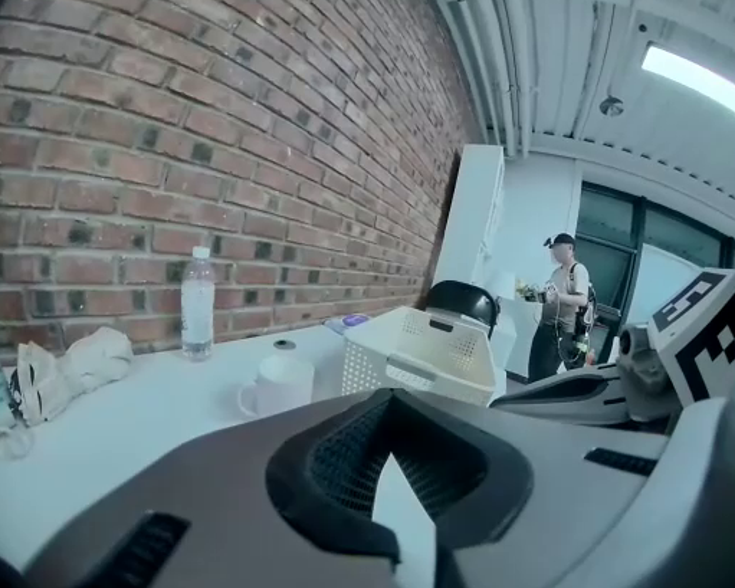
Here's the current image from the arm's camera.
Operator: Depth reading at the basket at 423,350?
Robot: In this image, the depth of the basket at 423,350 is roughly 617 mm.
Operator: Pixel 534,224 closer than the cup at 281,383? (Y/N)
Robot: N.
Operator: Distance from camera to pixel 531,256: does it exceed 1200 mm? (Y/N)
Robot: Y.
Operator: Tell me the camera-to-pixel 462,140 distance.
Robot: From the lens, pixel 462,140 is about 1306 mm away.
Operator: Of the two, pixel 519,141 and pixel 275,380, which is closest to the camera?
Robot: Depth-wise, of pixel 519,141 and pixel 275,380, the nearer is pixel 275,380.
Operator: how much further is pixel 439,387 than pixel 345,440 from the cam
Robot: Pixel 439,387 sits deeper in the scene than pixel 345,440, by 202 mm.
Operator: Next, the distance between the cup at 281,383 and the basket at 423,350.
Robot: distance from the cup at 281,383 to the basket at 423,350 is roughly 448 mm
